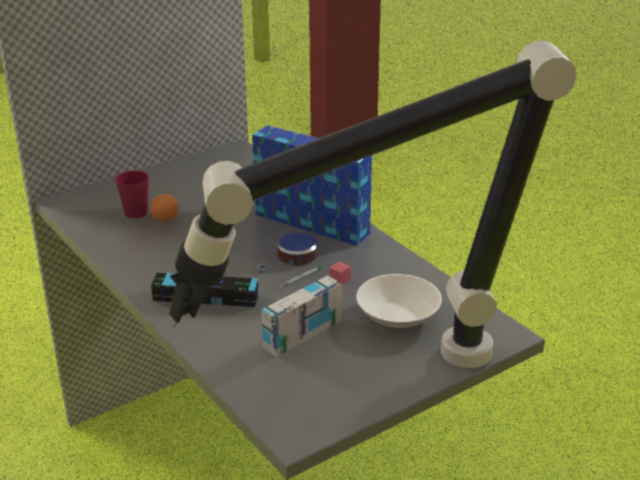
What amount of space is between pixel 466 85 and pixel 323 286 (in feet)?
1.678

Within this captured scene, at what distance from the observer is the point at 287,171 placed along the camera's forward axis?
1491mm

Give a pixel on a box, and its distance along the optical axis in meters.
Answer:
(319, 197), 2.132 meters

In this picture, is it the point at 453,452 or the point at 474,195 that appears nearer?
the point at 453,452

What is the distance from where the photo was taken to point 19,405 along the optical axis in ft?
9.037

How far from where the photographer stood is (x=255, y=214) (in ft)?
7.415

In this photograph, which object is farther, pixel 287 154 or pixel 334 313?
pixel 334 313

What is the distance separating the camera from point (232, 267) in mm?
2068

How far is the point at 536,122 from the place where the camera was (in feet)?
5.108

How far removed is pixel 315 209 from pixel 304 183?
0.063 m

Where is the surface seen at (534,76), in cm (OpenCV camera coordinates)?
(32.6, -24.9, 150.2)

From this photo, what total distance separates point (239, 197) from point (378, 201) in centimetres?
230.1

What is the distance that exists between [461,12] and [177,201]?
12.536 ft

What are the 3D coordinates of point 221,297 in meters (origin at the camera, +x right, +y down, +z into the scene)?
(-0.193, 0.113, 1.939)

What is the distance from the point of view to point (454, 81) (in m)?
4.776

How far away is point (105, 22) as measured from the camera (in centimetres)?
223.7

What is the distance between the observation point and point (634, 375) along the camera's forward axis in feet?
9.352

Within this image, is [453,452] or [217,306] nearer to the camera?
[217,306]
